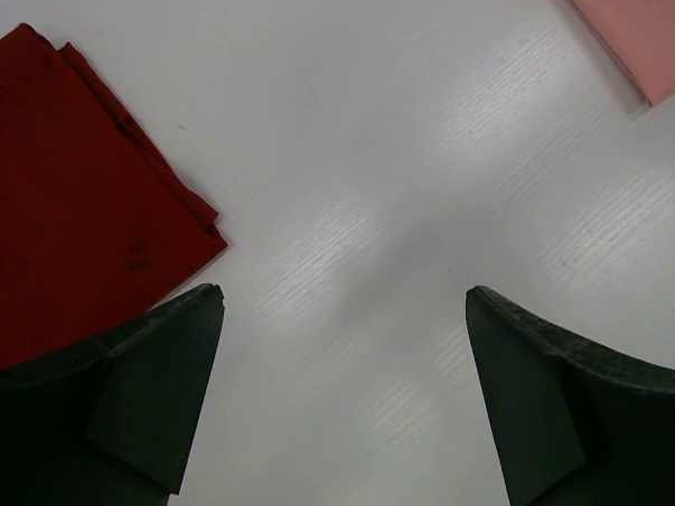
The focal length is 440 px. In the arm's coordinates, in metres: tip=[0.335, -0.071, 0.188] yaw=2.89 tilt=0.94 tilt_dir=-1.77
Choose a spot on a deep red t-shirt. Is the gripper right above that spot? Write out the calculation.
Deep red t-shirt: pixel (78, 193)
Going straight down, the gripper lands at: (373, 276)
Error right in the picture ~ -0.204 m
Error up in the picture ~ 0.061 m
Picture right, in the arm's axes = (cos(yaw), sin(yaw)) = (cos(2.89), sin(2.89)) = (-0.969, 0.249)
Picture up, in the arm's axes = (-sin(yaw), cos(yaw)) = (-0.249, -0.969)
Move = error right * picture right + error up * picture up = -0.204 * (-0.969, 0.249) + 0.061 * (-0.249, -0.969) = (0.182, -0.110) m
Target = tip + move = (0.335, -0.071) + (0.182, -0.110) = (0.517, -0.181) m
Length of the move = sqrt(0.182**2 + (-0.110)**2) = 0.213 m
Lined up (within 0.02 m)? 0.213 >= 0.02, so no
